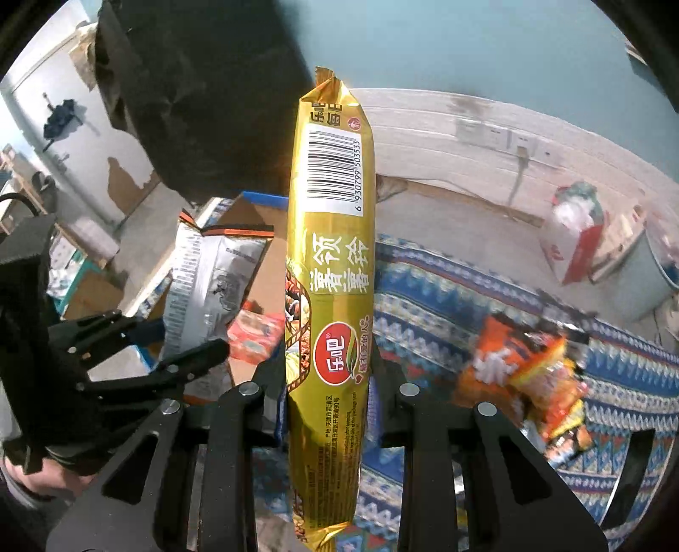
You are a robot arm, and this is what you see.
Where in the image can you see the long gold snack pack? [330, 263]
